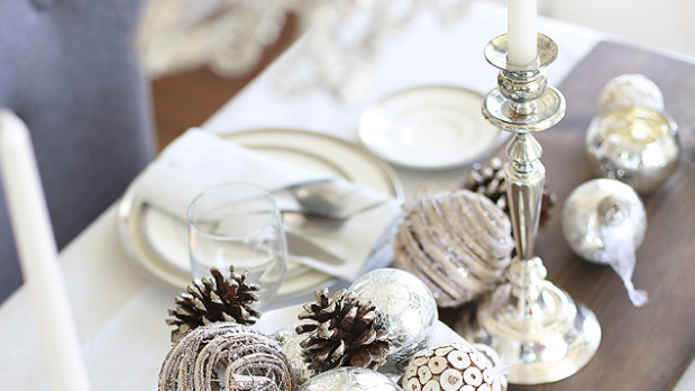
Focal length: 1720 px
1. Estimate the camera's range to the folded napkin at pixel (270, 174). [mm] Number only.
1517
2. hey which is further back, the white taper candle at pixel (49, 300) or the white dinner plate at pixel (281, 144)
white dinner plate
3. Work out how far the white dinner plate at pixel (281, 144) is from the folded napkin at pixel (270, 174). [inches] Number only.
5
